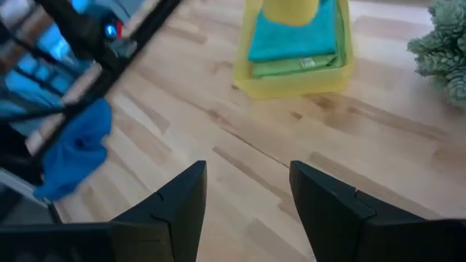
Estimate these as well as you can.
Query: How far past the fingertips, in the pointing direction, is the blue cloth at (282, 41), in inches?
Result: 14.6
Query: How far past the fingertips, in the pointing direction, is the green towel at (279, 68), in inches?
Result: 13.7
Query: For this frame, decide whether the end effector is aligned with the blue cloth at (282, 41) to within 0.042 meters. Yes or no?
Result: no
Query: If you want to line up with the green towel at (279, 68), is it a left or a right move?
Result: right
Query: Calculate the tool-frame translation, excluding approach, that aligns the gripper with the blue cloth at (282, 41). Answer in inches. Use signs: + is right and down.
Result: [3.2, -2.2]
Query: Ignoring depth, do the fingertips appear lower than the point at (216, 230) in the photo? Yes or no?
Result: no
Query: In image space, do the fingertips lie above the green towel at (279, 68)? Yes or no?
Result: no
